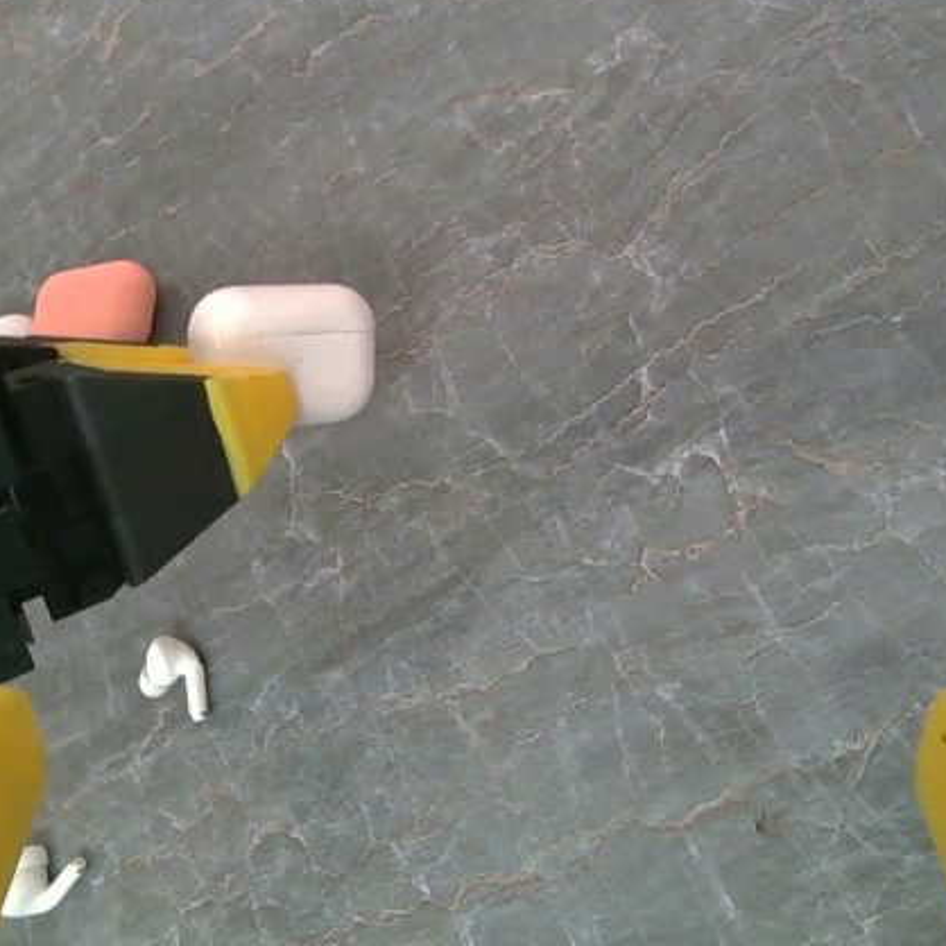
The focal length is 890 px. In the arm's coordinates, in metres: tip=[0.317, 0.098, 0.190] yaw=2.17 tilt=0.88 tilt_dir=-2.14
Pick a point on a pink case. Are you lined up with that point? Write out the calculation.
Pink case: at (98, 297)
Where the gripper would land if it went straight down: (749, 711)
Error right in the image ≈ -0.245 m
Error up in the image ≈ 0.164 m
Image right, in the arm's axes = (cos(yaw), sin(yaw)) = (cos(2.17), sin(2.17)) = (-0.564, 0.826)
Image up, in the arm's axes = (-sin(yaw), cos(yaw)) = (-0.826, -0.564)
Move = error right × image right + error up × image up = -0.245 × (-0.564, 0.826) + 0.164 × (-0.826, -0.564) = (0.003, -0.295) m
New position = tip + move = (0.317, 0.098) + (0.003, -0.295) = (0.320, -0.197) m
Distance to move = √(0.003² + (-0.295)²) = 0.295 m
Lined up (within 0.02 m)? 0.295 ≥ 0.02, so no
